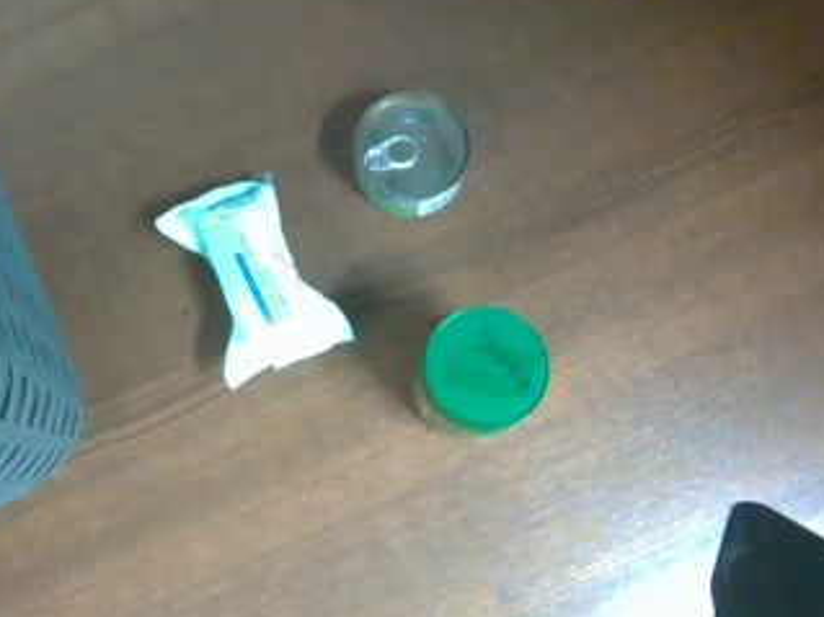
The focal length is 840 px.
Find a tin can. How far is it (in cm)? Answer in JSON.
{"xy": [409, 138], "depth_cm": 54.1}
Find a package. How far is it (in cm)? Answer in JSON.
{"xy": [226, 225], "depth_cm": 52.5}
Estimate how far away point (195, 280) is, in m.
0.555
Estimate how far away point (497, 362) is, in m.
0.443
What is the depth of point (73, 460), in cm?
52.3
